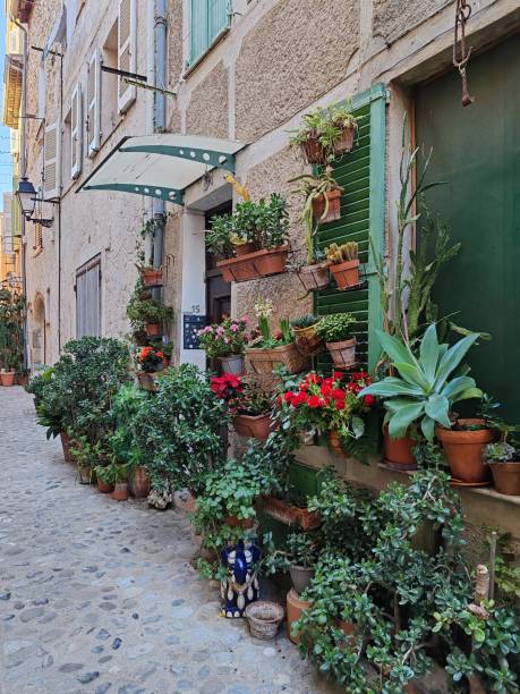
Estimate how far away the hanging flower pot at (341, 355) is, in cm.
249.0
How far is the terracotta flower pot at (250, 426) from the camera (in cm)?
299.8
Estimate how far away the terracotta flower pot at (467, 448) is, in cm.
199.2
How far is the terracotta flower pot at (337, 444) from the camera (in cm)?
246.9
